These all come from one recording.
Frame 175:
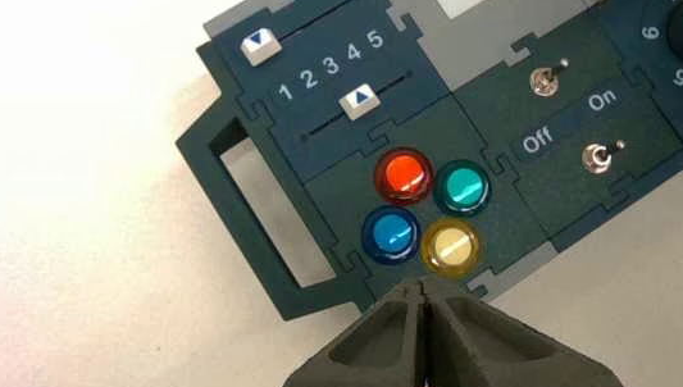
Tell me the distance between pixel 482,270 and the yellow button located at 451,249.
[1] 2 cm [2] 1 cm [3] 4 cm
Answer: [1] 2 cm
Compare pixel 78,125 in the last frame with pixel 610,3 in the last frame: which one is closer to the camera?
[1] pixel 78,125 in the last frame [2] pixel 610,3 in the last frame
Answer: [2] pixel 610,3 in the last frame
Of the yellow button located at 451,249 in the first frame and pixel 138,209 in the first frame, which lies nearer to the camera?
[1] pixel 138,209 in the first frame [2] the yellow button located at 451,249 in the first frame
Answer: [2] the yellow button located at 451,249 in the first frame
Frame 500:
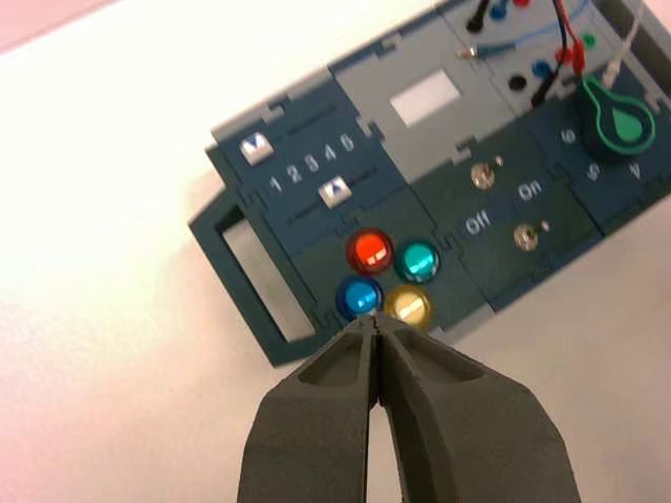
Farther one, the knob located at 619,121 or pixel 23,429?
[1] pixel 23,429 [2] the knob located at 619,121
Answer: [1] pixel 23,429
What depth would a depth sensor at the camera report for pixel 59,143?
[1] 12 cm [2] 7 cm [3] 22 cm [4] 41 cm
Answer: [4] 41 cm
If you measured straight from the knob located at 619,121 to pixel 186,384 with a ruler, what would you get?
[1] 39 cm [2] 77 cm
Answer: [1] 39 cm
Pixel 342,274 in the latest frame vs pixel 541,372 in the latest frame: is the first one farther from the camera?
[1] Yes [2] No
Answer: [2] No
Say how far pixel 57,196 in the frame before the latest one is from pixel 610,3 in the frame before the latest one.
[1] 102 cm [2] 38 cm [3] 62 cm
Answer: [2] 38 cm
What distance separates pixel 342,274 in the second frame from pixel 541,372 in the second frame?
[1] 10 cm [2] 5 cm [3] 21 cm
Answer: [3] 21 cm
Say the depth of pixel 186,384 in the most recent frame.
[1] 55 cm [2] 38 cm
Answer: [2] 38 cm
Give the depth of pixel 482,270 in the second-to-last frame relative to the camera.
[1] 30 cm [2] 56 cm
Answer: [1] 30 cm
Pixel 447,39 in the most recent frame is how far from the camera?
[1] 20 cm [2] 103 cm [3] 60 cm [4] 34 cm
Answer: [4] 34 cm
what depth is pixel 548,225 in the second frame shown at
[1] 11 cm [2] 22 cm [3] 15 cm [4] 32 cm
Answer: [4] 32 cm
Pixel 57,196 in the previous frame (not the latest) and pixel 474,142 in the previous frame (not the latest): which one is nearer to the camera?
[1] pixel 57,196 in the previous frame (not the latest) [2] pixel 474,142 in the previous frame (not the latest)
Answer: [2] pixel 474,142 in the previous frame (not the latest)
